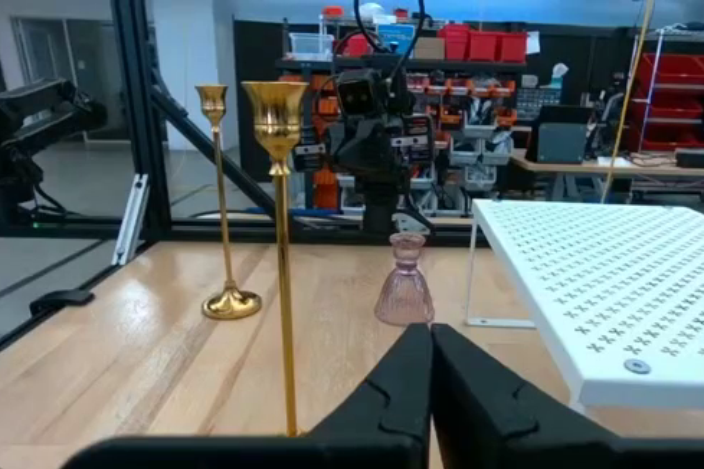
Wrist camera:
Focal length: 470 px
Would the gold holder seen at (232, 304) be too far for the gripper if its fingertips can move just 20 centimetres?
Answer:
Yes
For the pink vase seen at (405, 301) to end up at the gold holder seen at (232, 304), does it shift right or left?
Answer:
Left
